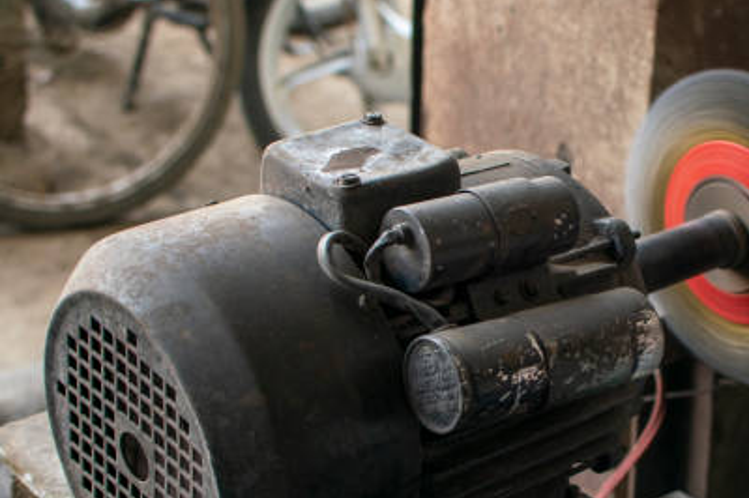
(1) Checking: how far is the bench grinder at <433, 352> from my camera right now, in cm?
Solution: About 86.1 cm.
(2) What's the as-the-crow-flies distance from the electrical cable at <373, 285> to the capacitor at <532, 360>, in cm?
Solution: Around 8.4 cm, point to point.
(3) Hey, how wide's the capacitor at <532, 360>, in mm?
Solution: Roughly 46 mm.
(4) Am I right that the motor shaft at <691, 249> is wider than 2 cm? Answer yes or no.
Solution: Yes
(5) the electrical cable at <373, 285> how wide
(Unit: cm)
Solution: About 0.7 cm.
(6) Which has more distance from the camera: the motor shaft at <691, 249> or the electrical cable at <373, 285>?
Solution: The motor shaft lies farther out.
